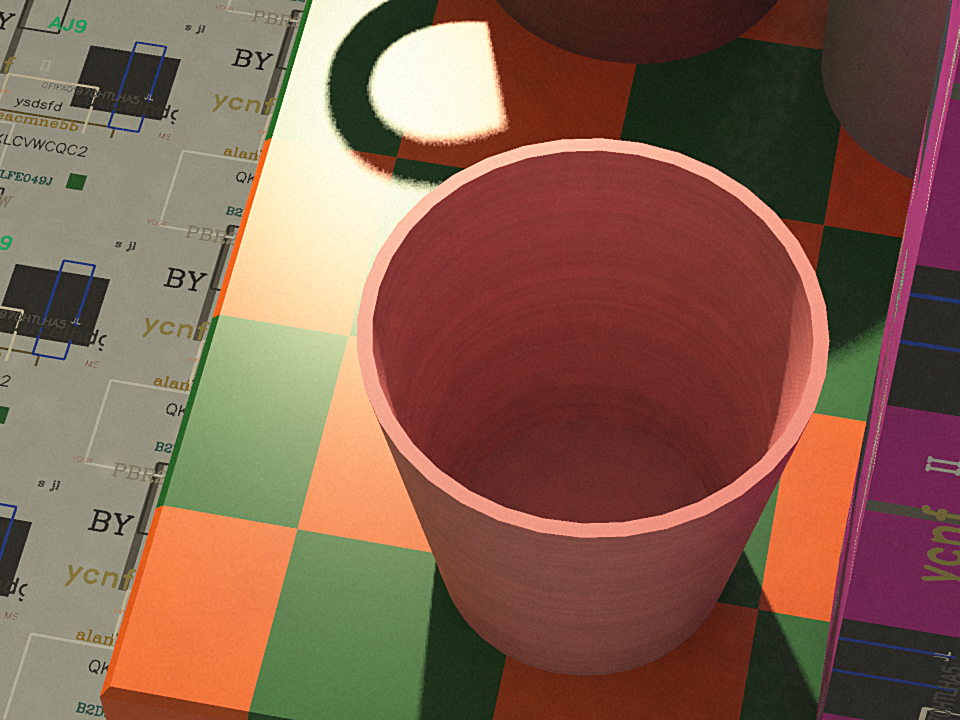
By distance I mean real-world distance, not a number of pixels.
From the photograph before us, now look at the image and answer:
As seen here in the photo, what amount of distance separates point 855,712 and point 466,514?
0.09 meters

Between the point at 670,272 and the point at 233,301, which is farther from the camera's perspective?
the point at 233,301

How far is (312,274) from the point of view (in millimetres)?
680

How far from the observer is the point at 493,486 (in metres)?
0.65

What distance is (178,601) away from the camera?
636mm

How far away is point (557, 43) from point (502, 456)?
0.12 metres

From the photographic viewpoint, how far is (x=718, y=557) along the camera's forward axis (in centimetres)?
58.1

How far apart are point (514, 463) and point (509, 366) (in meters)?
0.03

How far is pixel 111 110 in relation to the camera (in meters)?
1.78

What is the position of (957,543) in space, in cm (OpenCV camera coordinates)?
(8.1, 3.1, 50.0)

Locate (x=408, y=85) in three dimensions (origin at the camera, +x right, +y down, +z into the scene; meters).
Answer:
(-0.017, -0.066, 0.709)

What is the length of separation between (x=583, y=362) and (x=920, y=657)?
0.421 feet

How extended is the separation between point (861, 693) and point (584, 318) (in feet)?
0.37

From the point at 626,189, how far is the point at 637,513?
0.08 meters

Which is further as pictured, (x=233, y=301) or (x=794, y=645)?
(x=233, y=301)

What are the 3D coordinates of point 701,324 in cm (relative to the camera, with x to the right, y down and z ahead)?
(4.7, -0.7, 61.6)

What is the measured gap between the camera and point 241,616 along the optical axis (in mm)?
634

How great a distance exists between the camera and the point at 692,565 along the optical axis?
1.882 feet

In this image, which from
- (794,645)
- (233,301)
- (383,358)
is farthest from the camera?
(233,301)

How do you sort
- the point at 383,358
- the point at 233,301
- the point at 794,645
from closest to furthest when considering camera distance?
the point at 383,358
the point at 794,645
the point at 233,301

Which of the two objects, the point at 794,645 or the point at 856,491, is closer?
the point at 856,491

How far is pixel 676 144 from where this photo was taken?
2.291 feet

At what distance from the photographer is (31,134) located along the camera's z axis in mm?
1773
